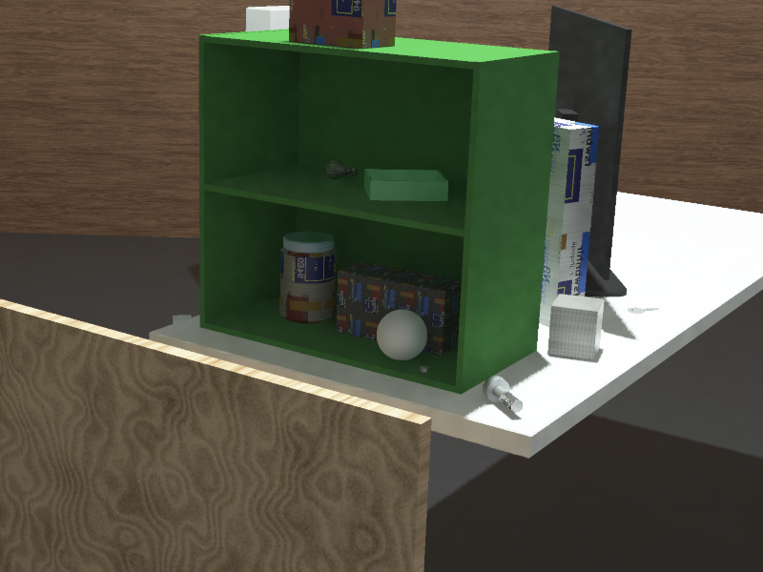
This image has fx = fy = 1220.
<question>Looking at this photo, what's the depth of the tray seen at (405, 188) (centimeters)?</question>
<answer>Close to 161 cm.</answer>
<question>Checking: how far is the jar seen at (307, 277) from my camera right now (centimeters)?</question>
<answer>The jar seen at (307, 277) sits about 171 cm away.</answer>
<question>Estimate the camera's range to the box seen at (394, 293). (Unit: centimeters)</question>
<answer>I'd say 164 cm.</answer>
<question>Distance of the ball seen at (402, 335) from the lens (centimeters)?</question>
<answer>It's 156 cm away.</answer>
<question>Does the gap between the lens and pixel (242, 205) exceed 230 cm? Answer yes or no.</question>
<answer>No.</answer>
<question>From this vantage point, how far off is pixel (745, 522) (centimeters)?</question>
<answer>It's roughly 272 cm from the lens.</answer>
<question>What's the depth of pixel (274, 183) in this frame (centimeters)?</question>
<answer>Somewhere near 169 cm.</answer>
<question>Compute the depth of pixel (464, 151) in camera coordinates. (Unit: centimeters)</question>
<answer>The depth is 168 cm.</answer>
